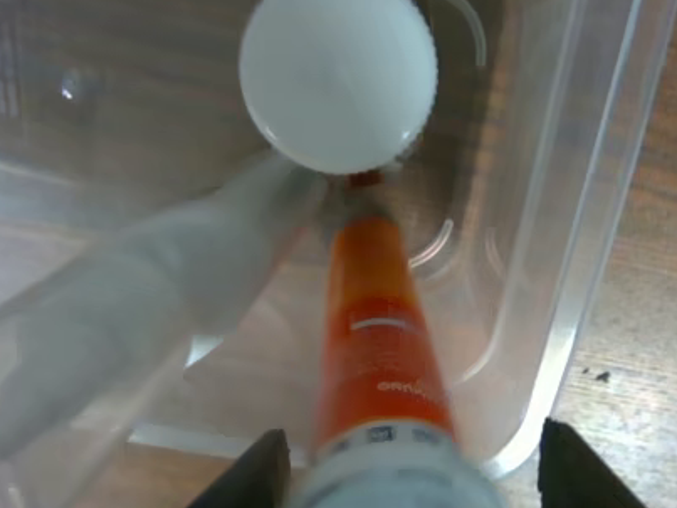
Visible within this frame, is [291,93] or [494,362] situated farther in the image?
[494,362]

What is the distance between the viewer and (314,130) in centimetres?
8.2

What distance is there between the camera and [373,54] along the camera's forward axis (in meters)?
0.077

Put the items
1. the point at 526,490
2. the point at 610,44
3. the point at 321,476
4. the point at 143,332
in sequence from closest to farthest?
the point at 321,476, the point at 143,332, the point at 610,44, the point at 526,490

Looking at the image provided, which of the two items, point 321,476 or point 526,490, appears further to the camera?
point 526,490

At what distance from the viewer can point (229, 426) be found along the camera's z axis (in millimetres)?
243

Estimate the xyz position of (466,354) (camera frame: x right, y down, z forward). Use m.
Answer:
(0.052, 0.041, 0.219)

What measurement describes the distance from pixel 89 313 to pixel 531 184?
0.153 metres

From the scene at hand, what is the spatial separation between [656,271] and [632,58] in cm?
8.0

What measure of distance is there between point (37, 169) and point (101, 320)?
145 mm

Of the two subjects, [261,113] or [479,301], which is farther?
[479,301]

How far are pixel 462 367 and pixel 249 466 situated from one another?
6.18 inches

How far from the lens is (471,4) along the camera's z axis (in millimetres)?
180

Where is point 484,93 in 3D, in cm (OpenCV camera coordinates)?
(5.1, -5.6, 18.7)

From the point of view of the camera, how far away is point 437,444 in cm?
7.9

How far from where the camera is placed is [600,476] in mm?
71

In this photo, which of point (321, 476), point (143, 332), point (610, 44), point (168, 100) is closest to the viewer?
point (321, 476)

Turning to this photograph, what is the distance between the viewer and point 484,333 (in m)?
0.215

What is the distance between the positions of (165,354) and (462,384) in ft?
0.489

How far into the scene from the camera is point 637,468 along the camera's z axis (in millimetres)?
225

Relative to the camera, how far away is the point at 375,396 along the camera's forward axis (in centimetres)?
9.1

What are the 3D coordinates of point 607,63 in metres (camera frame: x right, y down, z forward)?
(0.092, -0.066, 0.179)
